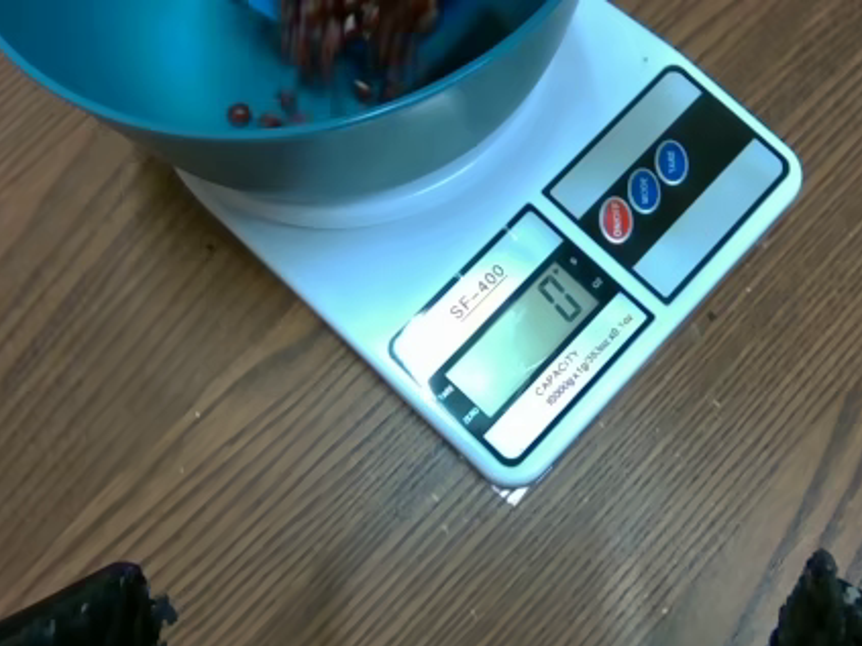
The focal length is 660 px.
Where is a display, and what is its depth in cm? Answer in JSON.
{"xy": [555, 304], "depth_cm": 21.2}
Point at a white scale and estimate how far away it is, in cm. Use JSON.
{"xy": [506, 278], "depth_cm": 21.3}
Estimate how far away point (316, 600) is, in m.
0.21
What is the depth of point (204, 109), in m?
0.21
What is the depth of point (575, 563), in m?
0.21
